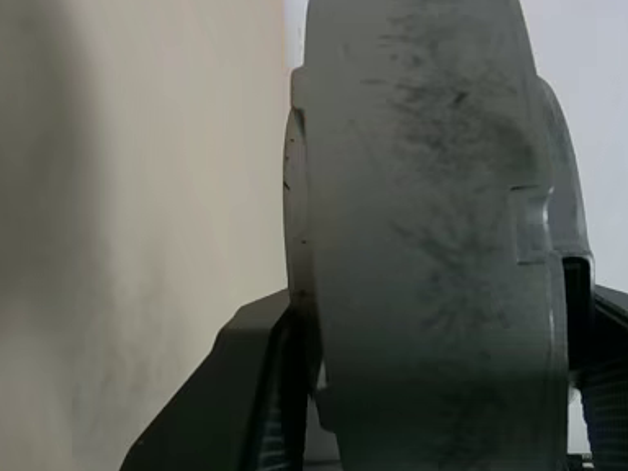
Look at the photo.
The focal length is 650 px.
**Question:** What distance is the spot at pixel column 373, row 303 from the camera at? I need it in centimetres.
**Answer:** 7.6 centimetres

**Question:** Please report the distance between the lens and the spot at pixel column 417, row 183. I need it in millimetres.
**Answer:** 79 millimetres

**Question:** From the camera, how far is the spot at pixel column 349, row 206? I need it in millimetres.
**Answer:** 79 millimetres

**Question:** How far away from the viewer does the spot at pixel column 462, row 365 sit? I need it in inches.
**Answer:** 3.0 inches

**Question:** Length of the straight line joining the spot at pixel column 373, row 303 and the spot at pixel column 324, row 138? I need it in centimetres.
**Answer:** 2.3 centimetres

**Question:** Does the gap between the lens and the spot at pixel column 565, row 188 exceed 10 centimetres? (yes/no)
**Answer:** no

